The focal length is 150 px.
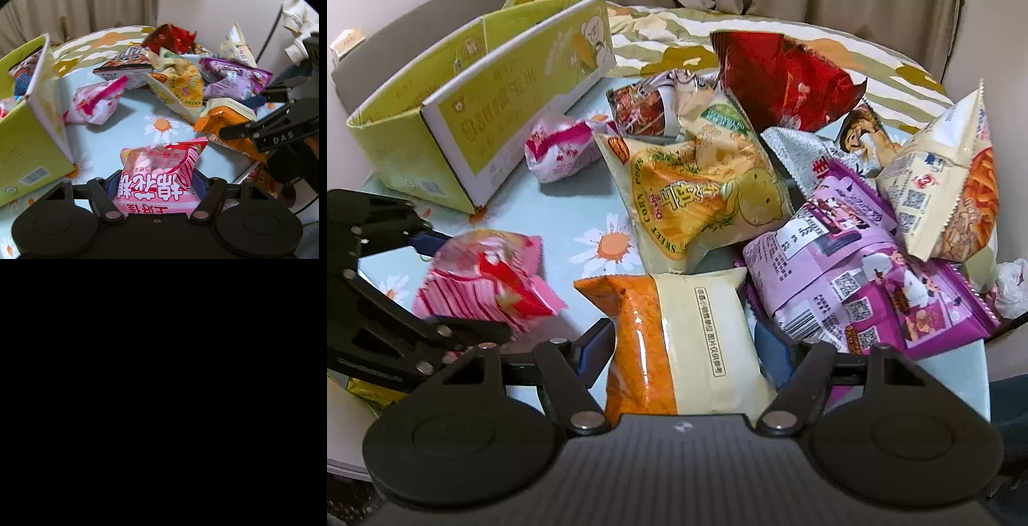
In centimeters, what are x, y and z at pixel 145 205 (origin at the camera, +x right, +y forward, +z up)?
(-1.0, 10.8, -5.1)

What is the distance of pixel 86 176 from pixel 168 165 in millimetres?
115

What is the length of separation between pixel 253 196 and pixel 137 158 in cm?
10.0

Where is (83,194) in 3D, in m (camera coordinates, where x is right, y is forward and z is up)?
(-0.051, 0.086, -0.037)

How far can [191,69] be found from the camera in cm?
21.8

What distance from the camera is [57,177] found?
0.507 ft

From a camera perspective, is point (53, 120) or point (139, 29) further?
point (139, 29)

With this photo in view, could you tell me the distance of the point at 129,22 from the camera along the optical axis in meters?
1.06

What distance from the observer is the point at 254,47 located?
0.59 m

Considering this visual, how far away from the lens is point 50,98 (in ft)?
0.49

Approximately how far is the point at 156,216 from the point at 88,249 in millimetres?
34

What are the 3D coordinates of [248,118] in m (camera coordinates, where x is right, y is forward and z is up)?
(0.121, 0.176, 0.029)

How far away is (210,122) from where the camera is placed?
0.611 ft

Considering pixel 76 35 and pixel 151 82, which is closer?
pixel 151 82

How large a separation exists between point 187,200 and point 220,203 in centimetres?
4.1

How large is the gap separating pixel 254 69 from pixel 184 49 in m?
0.14

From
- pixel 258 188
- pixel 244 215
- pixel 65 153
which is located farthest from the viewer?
pixel 65 153

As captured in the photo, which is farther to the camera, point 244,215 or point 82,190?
point 82,190

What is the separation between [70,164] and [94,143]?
5.1 cm

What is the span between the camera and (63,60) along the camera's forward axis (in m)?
0.66

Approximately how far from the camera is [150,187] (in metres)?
0.12

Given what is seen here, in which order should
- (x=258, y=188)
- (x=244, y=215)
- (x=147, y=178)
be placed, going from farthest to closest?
(x=147, y=178), (x=258, y=188), (x=244, y=215)

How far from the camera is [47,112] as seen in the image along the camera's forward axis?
4.54 inches
